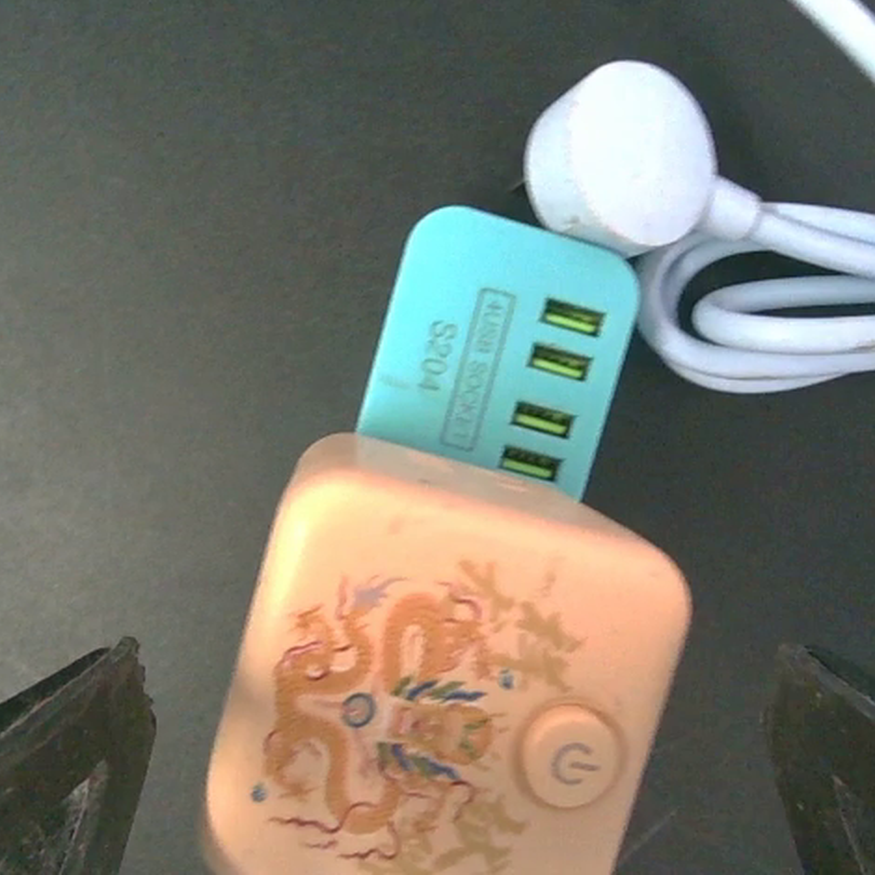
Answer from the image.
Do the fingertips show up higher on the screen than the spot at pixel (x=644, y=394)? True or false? False.
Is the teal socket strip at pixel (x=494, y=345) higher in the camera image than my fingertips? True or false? True.
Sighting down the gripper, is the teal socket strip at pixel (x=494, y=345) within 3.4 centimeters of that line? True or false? True.
